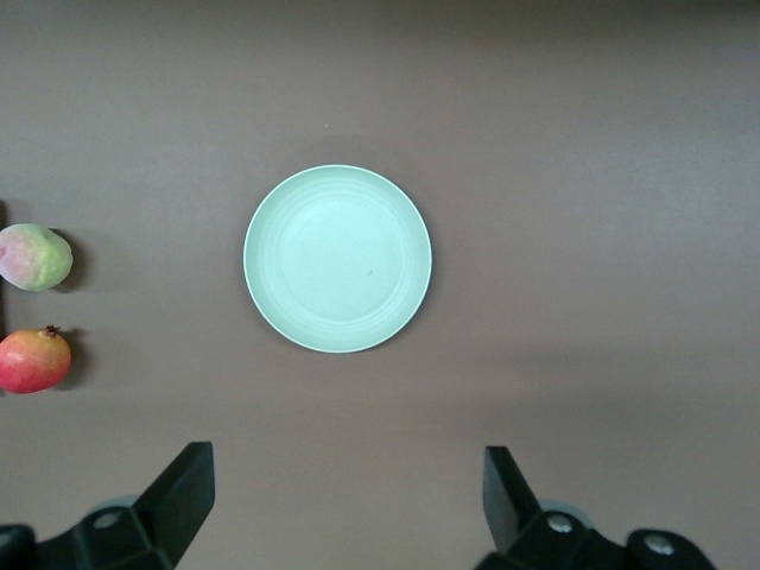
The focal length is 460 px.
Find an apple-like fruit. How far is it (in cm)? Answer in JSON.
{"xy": [36, 255], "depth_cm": 51.8}
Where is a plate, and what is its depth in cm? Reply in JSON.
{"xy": [339, 254], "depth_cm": 56.6}
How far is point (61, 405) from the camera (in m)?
0.585
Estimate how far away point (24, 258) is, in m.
0.514
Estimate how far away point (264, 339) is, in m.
0.578
